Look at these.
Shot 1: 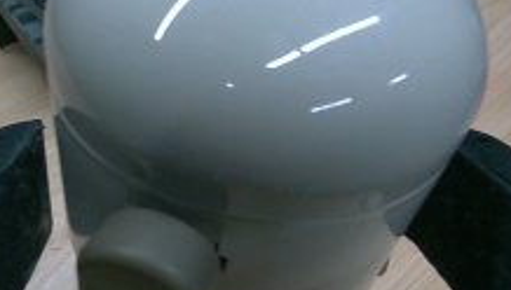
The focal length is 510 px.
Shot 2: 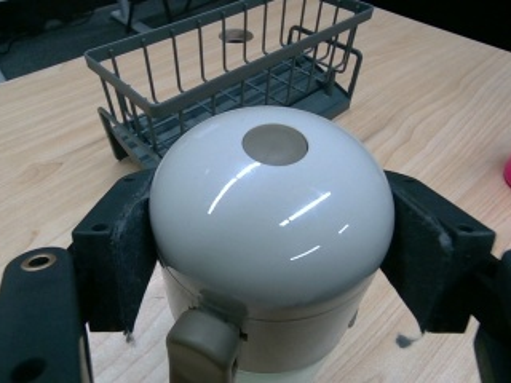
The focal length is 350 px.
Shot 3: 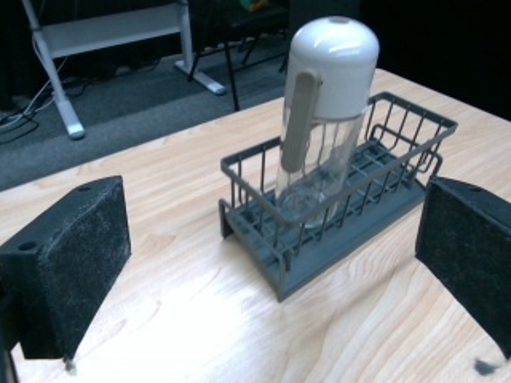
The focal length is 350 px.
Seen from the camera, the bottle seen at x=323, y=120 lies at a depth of 9.3 inches.
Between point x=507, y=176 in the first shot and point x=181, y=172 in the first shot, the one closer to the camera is point x=181, y=172 in the first shot.
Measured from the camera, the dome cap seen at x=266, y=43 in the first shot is 2.0 inches away.
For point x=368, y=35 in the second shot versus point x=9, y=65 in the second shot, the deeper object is point x=9, y=65 in the second shot.
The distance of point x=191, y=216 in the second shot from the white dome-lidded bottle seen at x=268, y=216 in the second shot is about 0.7 inches.
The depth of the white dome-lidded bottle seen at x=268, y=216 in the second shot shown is 2.9 inches.
